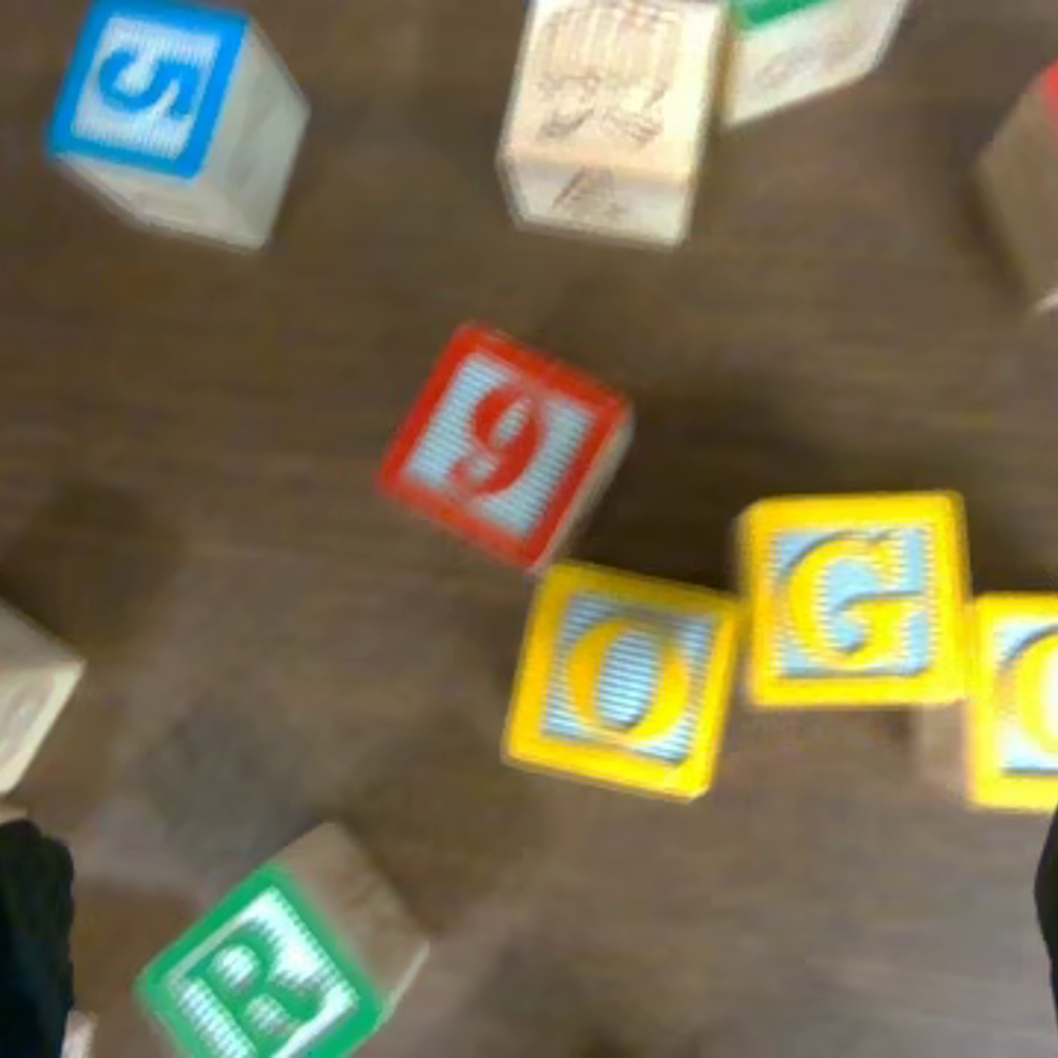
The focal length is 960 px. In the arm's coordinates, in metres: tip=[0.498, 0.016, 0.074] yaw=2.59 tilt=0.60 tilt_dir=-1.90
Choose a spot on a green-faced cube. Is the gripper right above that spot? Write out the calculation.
Green-faced cube: pixel (283, 974)
Where the gripper would land: (582, 770)
Error right in the picture ≈ -0.043 m
Error up in the picture ≈ -0.029 m
Picture right, in the arm's axes = (cos(yaw), sin(yaw)) = (cos(2.59), sin(2.59)) = (-0.852, 0.524)
Picture up, in the arm's axes = (-sin(yaw), cos(yaw)) = (-0.524, -0.852)
Move = error right × picture right + error up × picture up = -0.043 × (-0.852, 0.524) + (-0.029) × (-0.524, -0.852) = (0.052, 0.002) m
Goal = tip + move = (0.498, 0.016) + (0.052, 0.002) = (0.550, 0.018) m
Distance to move = √(0.052² + 0.002²) = 0.052 m
Lined up (within 0.02 m)? 0.052 ≥ 0.02, so no
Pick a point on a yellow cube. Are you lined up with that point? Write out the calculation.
Yellow cube: pixel (630, 642)
Where the gripper would land: (582, 770)
Error right in the picture ≈ 0.010 m
Error up in the picture ≈ 0.022 m
Picture right, in the arm's axes = (cos(yaw), sin(yaw)) = (cos(2.59), sin(2.59)) = (-0.852, 0.524)
Picture up, in the arm's axes = (-sin(yaw), cos(yaw)) = (-0.524, -0.852)
Move = error right × picture right + error up × picture up = 0.010 × (-0.852, 0.524) + 0.022 × (-0.524, -0.852) = (-0.020, -0.014) m
Goal = tip + move = (0.498, 0.016) + (-0.020, -0.014) = (0.478, 0.002) m
Distance to move = √((-0.020)² + (-0.014)²) = 0.024 m
Lined up (within 0.02 m)? 0.024 ≥ 0.02, so no
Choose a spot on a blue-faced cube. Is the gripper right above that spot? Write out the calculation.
Blue-faced cube: pixel (180, 121)
Where the gripper would land: (582, 770)
Error right in the picture ≈ -0.067 m
Error up in the picture ≈ 0.110 m
Picture right, in the arm's axes = (cos(yaw), sin(yaw)) = (cos(2.59), sin(2.59)) = (-0.852, 0.524)
Picture up, in the arm's axes = (-sin(yaw), cos(yaw)) = (-0.524, -0.852)
Move = error right × picture right + error up × picture up = -0.067 × (-0.852, 0.524) + 0.110 × (-0.524, -0.852) = (-0.001, -0.129) m
Goal = tip + move = (0.498, 0.016) + (-0.001, -0.129) = (0.497, -0.113) m
Distance to move = √((-0.001)² + (-0.129)²) = 0.129 m
Lined up (within 0.02 m)? 0.129 ≥ 0.02, so no
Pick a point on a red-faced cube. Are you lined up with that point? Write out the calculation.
Red-faced cube: pixel (518, 427)
Where the gripper would land: (582, 770)
Error right in the picture ≈ -0.008 m
Error up in the picture ≈ 0.056 m
Picture right, in the arm's axes = (cos(yaw), sin(yaw)) = (cos(2.59), sin(2.59)) = (-0.852, 0.524)
Picture up, in the arm's axes = (-sin(yaw), cos(yaw)) = (-0.524, -0.852)
Move = error right × picture right + error up × picture up = -0.008 × (-0.852, 0.524) + 0.056 × (-0.524, -0.852) = (-0.023, -0.052) m
Goal = tip + move = (0.498, 0.016) + (-0.023, -0.052) = (0.475, -0.036) m
Distance to move = √((-0.023)² + (-0.052)²) = 0.057 m
Lined up (within 0.02 m)? 0.057 ≥ 0.02, so no
